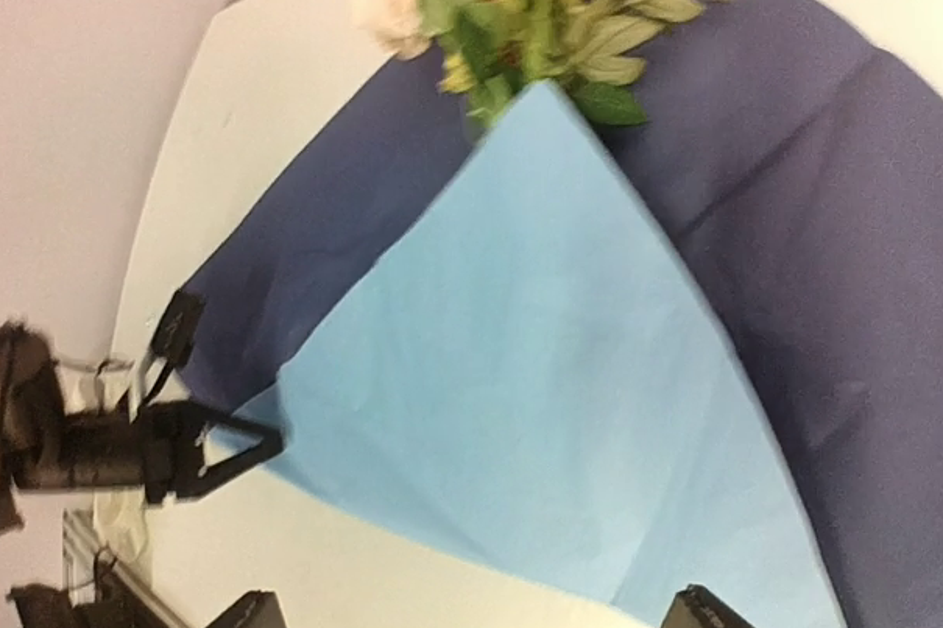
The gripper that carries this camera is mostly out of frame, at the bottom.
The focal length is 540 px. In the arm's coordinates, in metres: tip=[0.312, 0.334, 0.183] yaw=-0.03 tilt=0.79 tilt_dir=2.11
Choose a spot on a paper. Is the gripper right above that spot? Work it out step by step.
Paper: at (533, 368)
Going straight down, the gripper lands at: (653, 508)
Error right in the picture ≈ -0.063 m
Error up in the picture ≈ 0.077 m
Picture right, in the arm's axes = (cos(yaw), sin(yaw)) = (cos(-0.03), sin(-0.03)) = (1.000, -0.030)
Picture up, in the arm's axes = (-sin(yaw), cos(yaw)) = (0.030, 1.000)
Move = error right · picture right + error up · picture up = -0.063 · (1.000, -0.030) + 0.077 · (0.030, 1.000) = (-0.061, 0.079) m
New position = tip + move = (0.312, 0.334) + (-0.061, 0.079) = (0.251, 0.413) m
Length of the move = √((-0.061)² + 0.079²) = 0.100 m
Lined up (within 0.02 m)? 0.100 ≥ 0.02, so no
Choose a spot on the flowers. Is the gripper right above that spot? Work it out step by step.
Flowers: at (533, 25)
Going straight down, the gripper lands at: (653, 508)
Error right in the picture ≈ -0.030 m
Error up in the picture ≈ 0.257 m
Picture right, in the arm's axes = (cos(yaw), sin(yaw)) = (cos(-0.03), sin(-0.03)) = (1.000, -0.030)
Picture up, in the arm's axes = (-sin(yaw), cos(yaw)) = (0.030, 1.000)
Move = error right · picture right + error up · picture up = -0.030 · (1.000, -0.030) + 0.257 · (0.030, 1.000) = (-0.022, 0.258) m
New position = tip + move = (0.312, 0.334) + (-0.022, 0.258) = (0.290, 0.592) m
Length of the move = √((-0.022)² + 0.258²) = 0.259 m
Lined up (within 0.02 m)? 0.259 ≥ 0.02, so no
